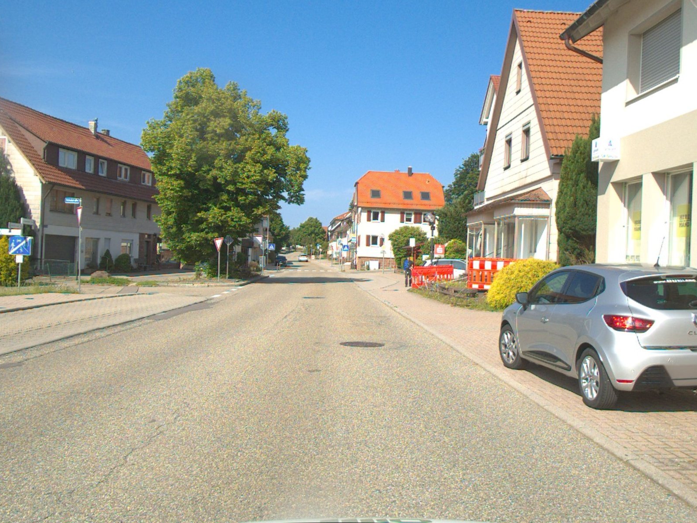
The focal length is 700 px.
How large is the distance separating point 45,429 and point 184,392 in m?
2.00

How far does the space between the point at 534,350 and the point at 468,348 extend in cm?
261

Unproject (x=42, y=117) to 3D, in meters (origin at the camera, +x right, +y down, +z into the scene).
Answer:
(-21.97, -9.90, 50.23)

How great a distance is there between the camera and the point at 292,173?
41946 millimetres

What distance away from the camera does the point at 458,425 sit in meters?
6.67

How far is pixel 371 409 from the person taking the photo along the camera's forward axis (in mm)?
7260

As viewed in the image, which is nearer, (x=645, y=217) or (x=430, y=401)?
(x=430, y=401)

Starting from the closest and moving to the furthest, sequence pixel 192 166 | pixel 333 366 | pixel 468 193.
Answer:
1. pixel 333 366
2. pixel 192 166
3. pixel 468 193

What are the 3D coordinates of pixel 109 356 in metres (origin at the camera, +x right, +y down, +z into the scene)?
(-3.71, 1.40, 10.86)

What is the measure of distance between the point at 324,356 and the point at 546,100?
55.0ft

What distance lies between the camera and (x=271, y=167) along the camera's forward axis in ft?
144

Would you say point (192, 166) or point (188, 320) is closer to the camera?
point (188, 320)

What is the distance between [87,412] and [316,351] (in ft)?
17.1

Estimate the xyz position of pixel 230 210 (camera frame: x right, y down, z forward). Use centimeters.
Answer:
(-686, -281, 4071)

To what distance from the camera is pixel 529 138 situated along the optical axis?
1042 inches

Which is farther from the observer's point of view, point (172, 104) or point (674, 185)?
point (172, 104)

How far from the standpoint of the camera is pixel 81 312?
18146mm

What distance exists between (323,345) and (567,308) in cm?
527

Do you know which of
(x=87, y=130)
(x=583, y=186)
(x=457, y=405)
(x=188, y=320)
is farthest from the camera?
(x=87, y=130)

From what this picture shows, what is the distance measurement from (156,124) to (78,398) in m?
37.5

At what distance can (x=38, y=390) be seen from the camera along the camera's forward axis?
797cm

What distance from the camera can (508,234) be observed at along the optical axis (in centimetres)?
2874

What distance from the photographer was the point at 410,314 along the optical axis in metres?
19.6
